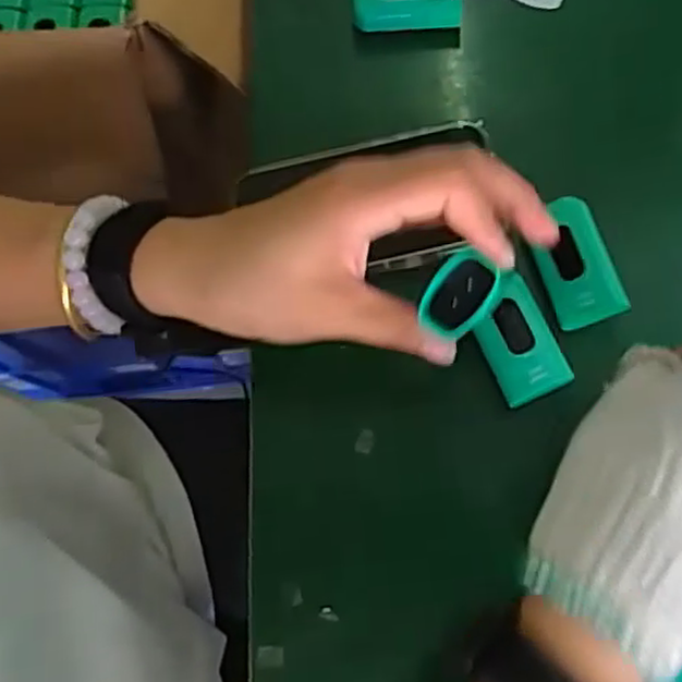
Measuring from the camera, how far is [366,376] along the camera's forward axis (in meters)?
0.538

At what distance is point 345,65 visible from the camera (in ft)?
1.584

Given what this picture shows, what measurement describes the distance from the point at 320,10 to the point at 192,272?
0.813ft

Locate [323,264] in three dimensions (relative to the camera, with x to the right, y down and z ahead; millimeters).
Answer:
(-6, -31, 295)

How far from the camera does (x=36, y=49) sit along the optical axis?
405 millimetres

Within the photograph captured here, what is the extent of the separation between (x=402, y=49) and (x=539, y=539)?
0.324 m

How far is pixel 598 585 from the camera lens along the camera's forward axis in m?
0.245

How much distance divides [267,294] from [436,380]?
9.69 inches

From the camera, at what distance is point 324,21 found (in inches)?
18.71

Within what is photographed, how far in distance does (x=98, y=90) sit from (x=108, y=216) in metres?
0.127

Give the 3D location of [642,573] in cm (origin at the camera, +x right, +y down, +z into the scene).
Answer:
(9.6, 7.3, 24.6)

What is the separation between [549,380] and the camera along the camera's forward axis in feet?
1.262

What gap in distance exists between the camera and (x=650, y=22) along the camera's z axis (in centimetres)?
46.9

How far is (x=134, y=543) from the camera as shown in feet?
1.653

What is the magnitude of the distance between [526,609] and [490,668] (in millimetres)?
22

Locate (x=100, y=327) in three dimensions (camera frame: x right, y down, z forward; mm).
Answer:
(-104, -8, 345)

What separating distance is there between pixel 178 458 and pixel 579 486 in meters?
0.368

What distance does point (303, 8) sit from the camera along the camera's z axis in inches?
18.80
